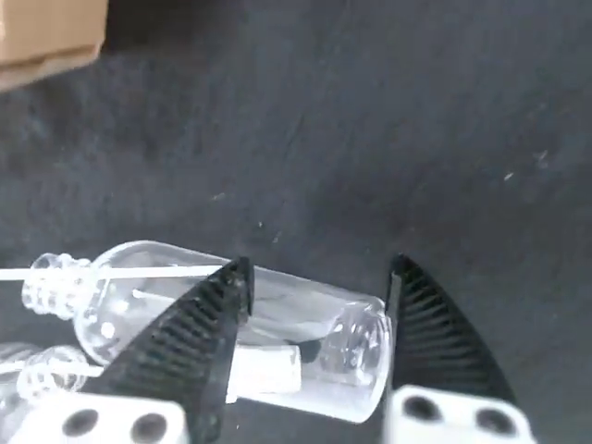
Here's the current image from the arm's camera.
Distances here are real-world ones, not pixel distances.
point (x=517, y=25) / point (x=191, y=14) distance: 8 cm
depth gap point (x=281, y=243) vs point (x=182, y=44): 3 cm
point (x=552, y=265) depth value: 14 cm
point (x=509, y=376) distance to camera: 16 cm
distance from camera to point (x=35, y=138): 13 cm
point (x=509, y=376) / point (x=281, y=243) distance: 10 cm
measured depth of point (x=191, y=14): 11 cm
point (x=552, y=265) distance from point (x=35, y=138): 17 cm
